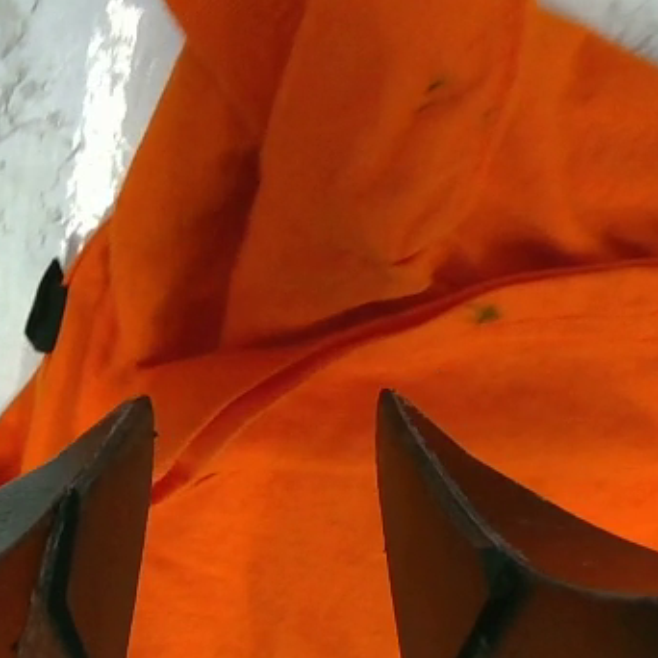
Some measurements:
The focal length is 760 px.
Q1. After going 4 cm forward, am I still short of the orange cloth located at <406, 183>?
A) No
B) Yes
A1. A

Q2. Do I correct left or right to get aligned with the orange cloth located at <406, 183>?
A) left
B) right
A2. B

